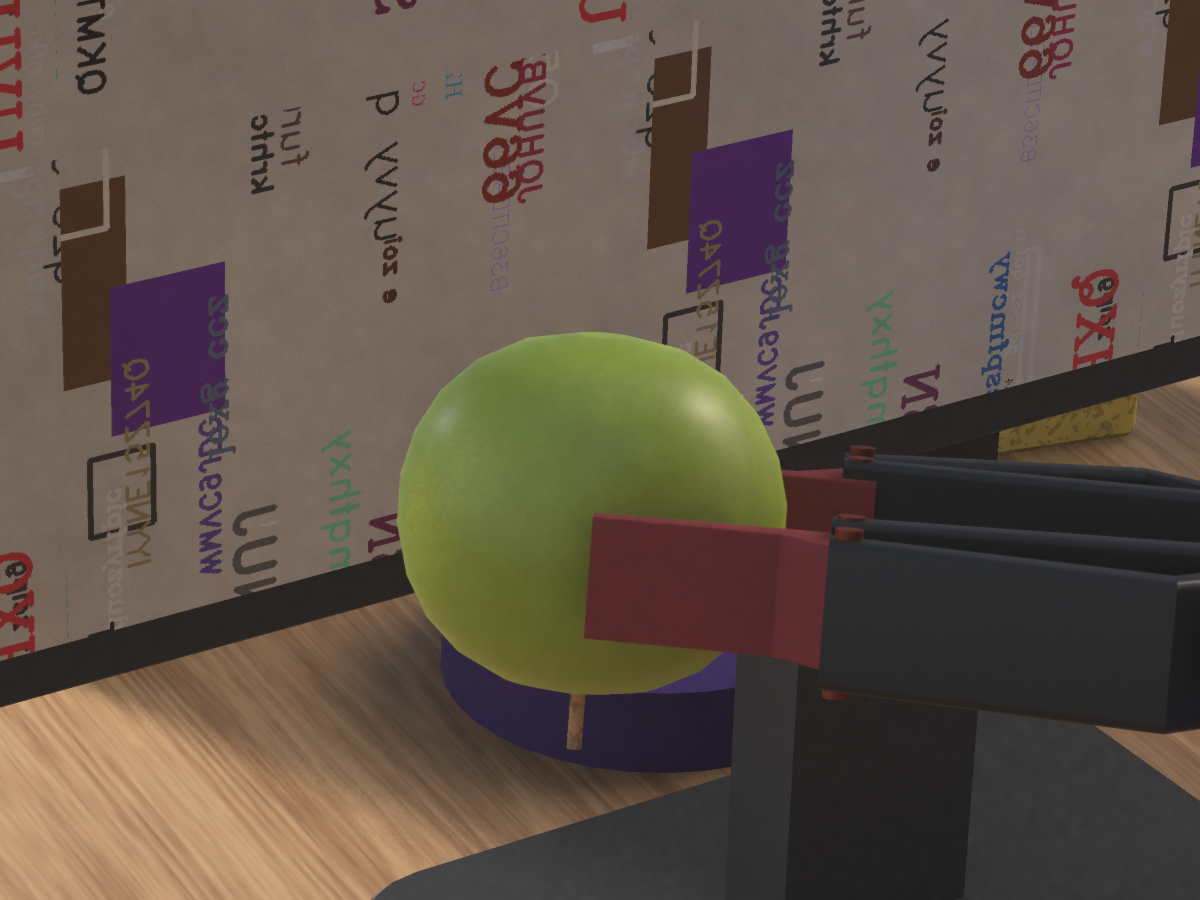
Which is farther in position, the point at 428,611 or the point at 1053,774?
the point at 1053,774

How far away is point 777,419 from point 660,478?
312mm

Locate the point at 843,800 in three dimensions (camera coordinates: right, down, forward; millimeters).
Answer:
(59, 84, 1185)

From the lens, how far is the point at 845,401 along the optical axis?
44.03 inches

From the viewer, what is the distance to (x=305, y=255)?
101.7 centimetres

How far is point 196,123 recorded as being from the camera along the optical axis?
98.9 centimetres

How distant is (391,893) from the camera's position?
1.215 meters

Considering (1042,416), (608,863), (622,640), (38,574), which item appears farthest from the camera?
(608,863)

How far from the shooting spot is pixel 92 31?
96.7 centimetres

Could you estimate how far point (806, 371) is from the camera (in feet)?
3.635

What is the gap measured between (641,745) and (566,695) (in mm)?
24

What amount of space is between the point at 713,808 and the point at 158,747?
15.0cm

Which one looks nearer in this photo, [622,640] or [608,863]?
[622,640]

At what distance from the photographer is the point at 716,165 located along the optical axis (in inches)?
42.08

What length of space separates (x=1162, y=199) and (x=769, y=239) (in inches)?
4.45

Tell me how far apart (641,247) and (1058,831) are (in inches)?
10.09

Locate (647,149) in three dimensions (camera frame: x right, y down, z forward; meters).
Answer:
(0.010, -0.064, 1.056)

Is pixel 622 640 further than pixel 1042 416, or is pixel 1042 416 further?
pixel 1042 416

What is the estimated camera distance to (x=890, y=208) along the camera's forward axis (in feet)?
3.616

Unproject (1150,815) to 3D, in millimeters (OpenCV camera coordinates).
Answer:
(141, 93, 1260)

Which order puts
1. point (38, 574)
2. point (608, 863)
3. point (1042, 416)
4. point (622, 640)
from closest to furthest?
point (622, 640) < point (38, 574) < point (1042, 416) < point (608, 863)

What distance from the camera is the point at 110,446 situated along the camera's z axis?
1.010 meters

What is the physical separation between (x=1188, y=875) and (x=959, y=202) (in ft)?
0.701
